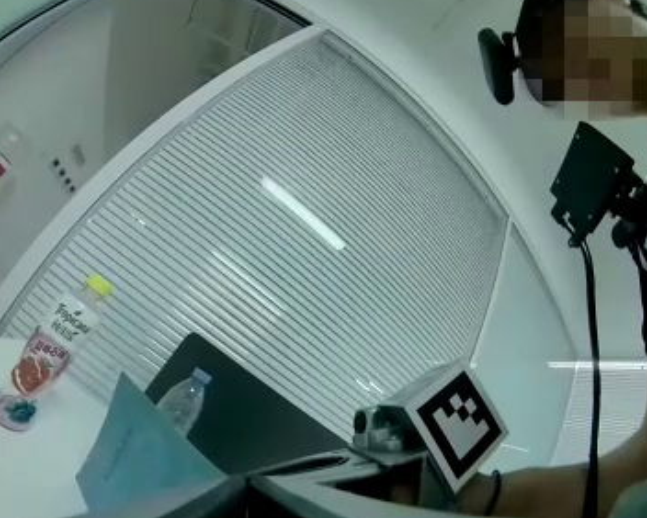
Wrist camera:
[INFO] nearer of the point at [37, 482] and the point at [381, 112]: the point at [37, 482]
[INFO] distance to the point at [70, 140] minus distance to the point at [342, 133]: 500 mm
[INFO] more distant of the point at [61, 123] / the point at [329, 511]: the point at [61, 123]
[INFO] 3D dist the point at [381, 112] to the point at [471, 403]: 1241 mm
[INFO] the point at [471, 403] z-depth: 164 mm
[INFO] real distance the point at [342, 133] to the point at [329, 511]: 1093 mm
